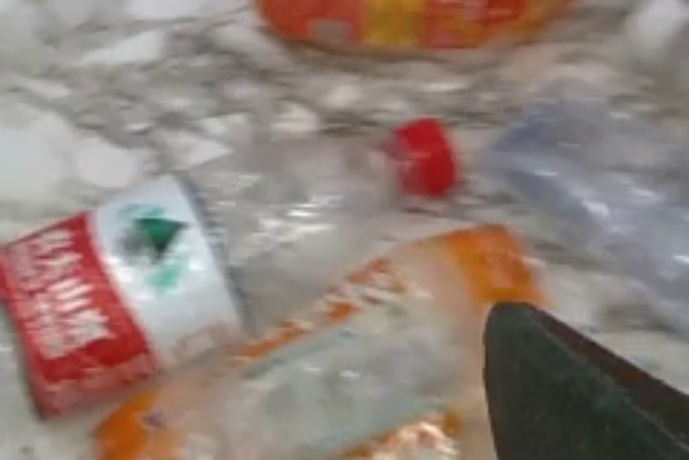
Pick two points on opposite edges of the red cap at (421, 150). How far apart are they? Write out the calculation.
Real size: about 3.0 cm
Opposite edges: (414, 121), (433, 196)
Size in pixels = sqrt((433 - 414)^2 + (196 - 121)^2) = 77 px
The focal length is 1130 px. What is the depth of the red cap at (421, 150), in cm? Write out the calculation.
Distance from the camera = focal length * real size / size in pixels = 1130 * 3.0 / 77 = 44.0 cm
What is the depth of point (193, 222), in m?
0.417
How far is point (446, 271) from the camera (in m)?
0.406
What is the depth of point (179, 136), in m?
0.499
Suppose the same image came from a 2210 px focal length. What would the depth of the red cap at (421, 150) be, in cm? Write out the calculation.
Distance from the camera = focal length * real size / size in pixels = 2210 * 3.0 / 77 = 86.1 cm
